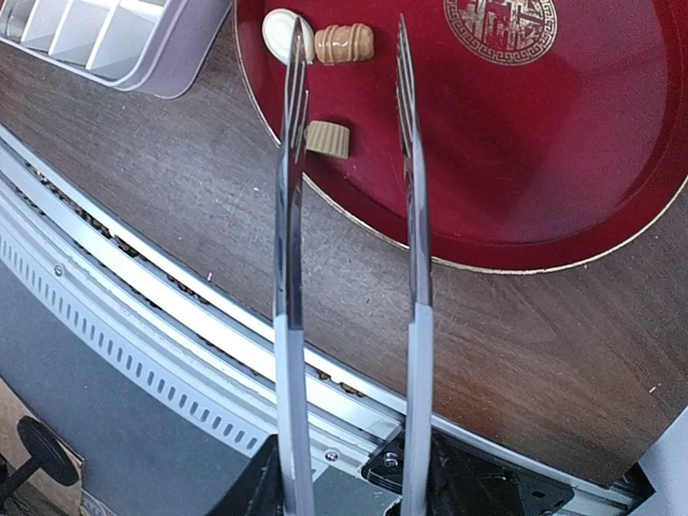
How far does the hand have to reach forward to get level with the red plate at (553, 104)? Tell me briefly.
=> 0.134 meters.
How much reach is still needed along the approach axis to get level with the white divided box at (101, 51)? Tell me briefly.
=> 0.123 meters in the pointing direction.
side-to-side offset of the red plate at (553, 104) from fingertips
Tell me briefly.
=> 0.116 meters to the right, more or less.
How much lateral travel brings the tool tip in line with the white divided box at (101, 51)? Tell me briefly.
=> Just about 0.144 meters to the left.
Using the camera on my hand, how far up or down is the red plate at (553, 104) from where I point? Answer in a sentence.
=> I'd say 0.096 meters up.
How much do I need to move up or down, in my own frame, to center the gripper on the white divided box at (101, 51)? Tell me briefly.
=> 0.133 meters up.
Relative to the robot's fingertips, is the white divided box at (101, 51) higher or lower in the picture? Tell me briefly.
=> In the picture, the white divided box at (101, 51) appears higher than the robot's fingertips.
